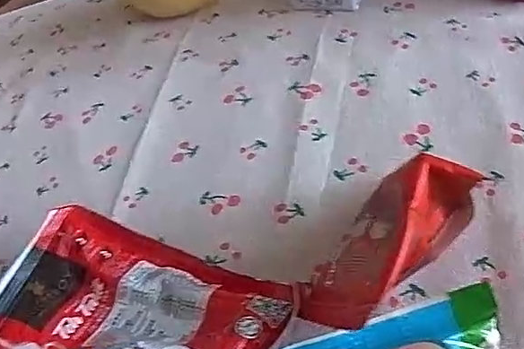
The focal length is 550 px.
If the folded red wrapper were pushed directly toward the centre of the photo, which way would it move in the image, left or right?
left
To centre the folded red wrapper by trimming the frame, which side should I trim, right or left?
left
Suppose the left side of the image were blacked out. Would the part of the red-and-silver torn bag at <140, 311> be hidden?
yes
